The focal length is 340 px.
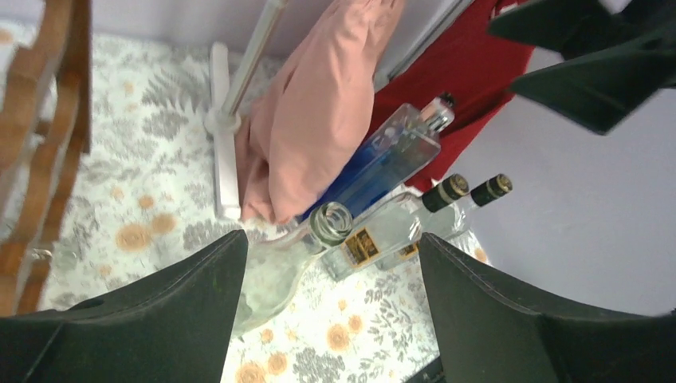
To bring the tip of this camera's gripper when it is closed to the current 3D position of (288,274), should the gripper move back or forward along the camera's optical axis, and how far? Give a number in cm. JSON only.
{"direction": "forward", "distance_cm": 16.7}

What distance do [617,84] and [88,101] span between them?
19.69 inches

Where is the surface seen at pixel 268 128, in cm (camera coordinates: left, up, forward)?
(10.8, 10.1, 51.8)

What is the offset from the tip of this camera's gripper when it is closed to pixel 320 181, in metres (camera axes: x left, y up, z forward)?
(0.026, 0.038, 0.340)

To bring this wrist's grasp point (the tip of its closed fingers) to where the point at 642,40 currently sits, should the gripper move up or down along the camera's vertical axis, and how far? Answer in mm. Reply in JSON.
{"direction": "up", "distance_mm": 119}

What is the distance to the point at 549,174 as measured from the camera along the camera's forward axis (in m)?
0.782

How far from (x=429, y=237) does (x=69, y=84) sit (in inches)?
15.65

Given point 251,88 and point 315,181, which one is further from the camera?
point 251,88

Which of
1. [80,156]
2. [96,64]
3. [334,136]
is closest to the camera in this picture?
[334,136]

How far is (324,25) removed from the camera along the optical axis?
31.6 centimetres

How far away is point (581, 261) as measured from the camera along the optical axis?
2.496ft

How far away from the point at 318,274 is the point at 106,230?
1.012ft

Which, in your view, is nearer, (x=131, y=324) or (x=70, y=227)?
(x=131, y=324)

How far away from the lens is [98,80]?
0.525 metres

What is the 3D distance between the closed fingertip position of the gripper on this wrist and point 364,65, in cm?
24.8

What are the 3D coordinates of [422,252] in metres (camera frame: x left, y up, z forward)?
(-0.035, -0.024, 0.146)

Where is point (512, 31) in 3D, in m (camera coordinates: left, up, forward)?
(-0.157, 0.149, 0.309)

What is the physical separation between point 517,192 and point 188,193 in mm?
743

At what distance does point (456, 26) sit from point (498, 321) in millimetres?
767

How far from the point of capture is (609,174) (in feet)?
2.288

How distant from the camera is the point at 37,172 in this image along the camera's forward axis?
0.297 m

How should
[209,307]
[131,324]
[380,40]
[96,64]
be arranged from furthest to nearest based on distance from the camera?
[96,64]
[380,40]
[209,307]
[131,324]

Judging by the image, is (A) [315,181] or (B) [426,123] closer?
(B) [426,123]

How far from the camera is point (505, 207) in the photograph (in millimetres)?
872

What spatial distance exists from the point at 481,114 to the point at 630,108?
0.286 meters

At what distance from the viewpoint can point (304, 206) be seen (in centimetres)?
54.0

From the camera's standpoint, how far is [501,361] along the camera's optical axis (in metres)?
0.076
